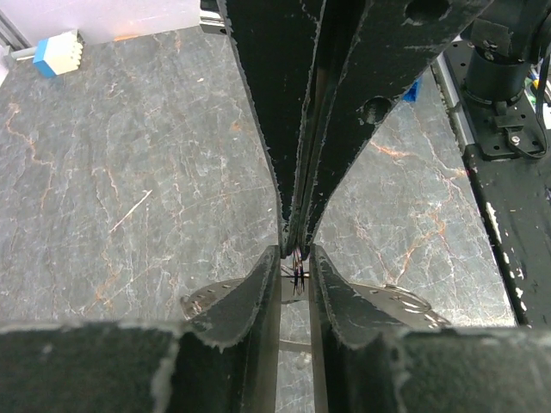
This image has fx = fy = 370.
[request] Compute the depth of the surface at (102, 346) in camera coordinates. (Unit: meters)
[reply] 0.03
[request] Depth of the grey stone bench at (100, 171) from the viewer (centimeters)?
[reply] 51
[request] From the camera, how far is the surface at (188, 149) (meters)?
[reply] 0.49
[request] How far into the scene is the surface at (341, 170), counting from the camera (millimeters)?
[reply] 113
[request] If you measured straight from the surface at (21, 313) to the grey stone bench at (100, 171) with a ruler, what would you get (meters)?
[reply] 0.19
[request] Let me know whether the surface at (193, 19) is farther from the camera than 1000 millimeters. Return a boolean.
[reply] False
